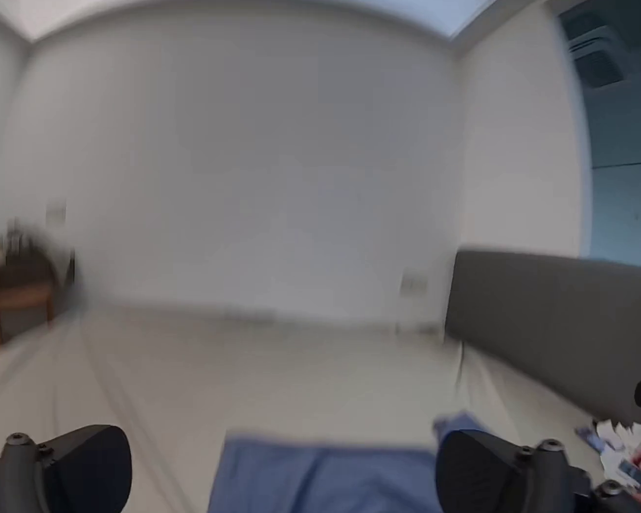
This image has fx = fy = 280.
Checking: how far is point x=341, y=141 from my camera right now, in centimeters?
approx. 146.7 cm

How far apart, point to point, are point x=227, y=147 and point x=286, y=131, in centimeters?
approx. 32.2 cm

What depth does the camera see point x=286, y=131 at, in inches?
approx. 55.8 in

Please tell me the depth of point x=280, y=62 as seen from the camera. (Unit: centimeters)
approx. 139.3 cm

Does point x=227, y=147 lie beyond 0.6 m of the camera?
yes

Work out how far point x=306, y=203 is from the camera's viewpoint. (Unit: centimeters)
approx. 144.6 cm

